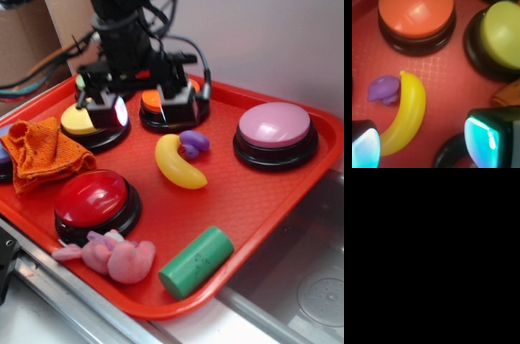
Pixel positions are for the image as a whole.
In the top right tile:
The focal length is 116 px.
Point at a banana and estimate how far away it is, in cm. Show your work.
Pixel: (406, 110)
Endpoints: (393, 153), (417, 77)
Size in pixels = √((417 − 393)² + (153 − 77)²) = 80 px
Real size ≈ 7.6 cm
Distance = focal length × real size / size in pixels = 116 × 7.6 / 80 = 11.0 cm
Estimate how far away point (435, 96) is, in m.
0.124
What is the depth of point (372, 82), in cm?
10.9
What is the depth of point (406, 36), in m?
0.103
